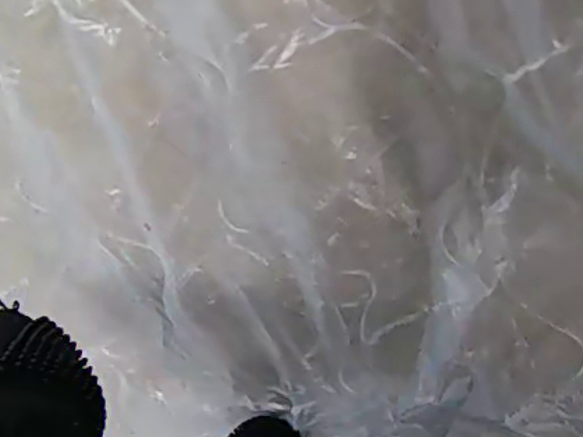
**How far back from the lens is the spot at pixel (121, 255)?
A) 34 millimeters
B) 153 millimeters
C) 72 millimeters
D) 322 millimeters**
B

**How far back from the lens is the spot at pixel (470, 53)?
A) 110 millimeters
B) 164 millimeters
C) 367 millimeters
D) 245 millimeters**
A

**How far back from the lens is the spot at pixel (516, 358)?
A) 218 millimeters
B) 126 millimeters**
B

